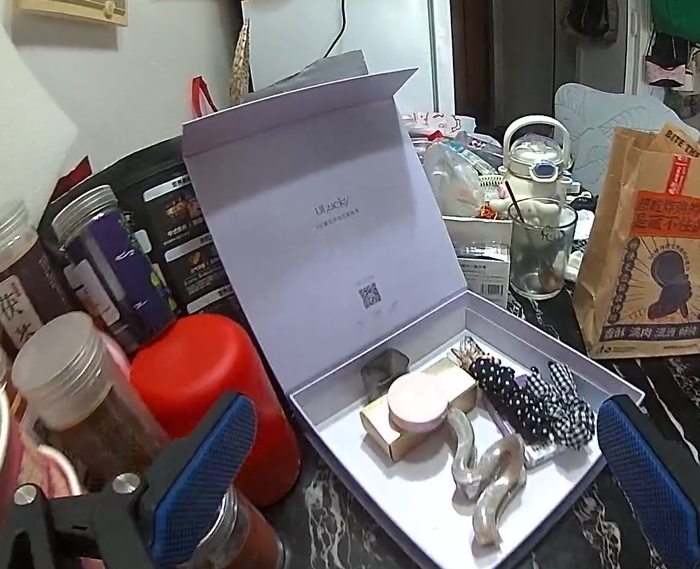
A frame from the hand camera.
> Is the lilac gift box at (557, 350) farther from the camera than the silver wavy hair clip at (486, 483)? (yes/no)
Yes.
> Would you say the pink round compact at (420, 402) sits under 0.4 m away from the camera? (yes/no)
Yes.
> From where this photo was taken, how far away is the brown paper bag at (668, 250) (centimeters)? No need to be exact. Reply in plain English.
From where the picture was taken, the brown paper bag at (668, 250) is about 30 cm away.
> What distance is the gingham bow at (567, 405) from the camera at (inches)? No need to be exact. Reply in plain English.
The distance from the camera to the gingham bow at (567, 405) is 12 in.
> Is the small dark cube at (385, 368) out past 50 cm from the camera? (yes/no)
No.
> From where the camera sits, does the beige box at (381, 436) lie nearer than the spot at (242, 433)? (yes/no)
No.
